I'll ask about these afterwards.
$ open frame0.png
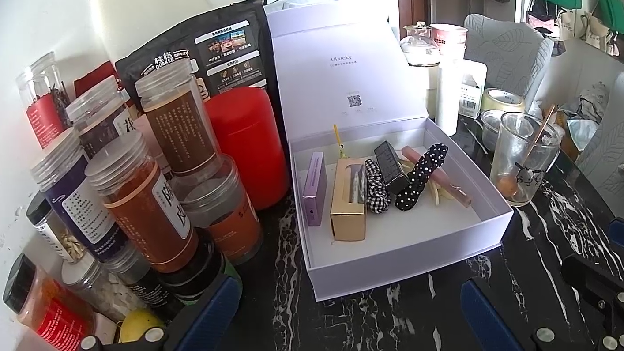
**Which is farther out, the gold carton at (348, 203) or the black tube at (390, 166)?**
the black tube

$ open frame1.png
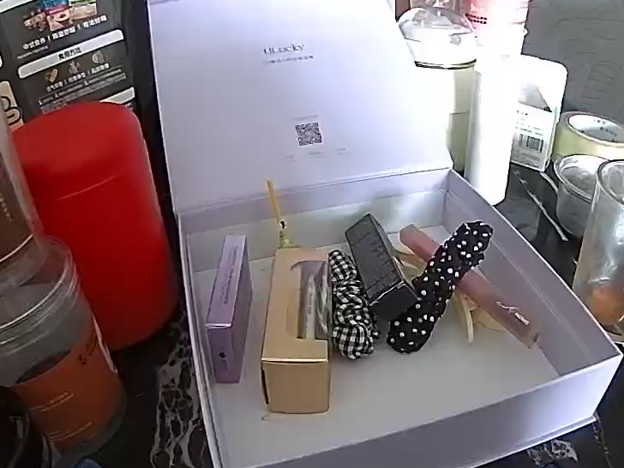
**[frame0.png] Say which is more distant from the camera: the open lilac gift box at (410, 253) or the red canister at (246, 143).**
the red canister

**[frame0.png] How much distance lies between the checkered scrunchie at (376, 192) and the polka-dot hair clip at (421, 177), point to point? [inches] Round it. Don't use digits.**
two inches

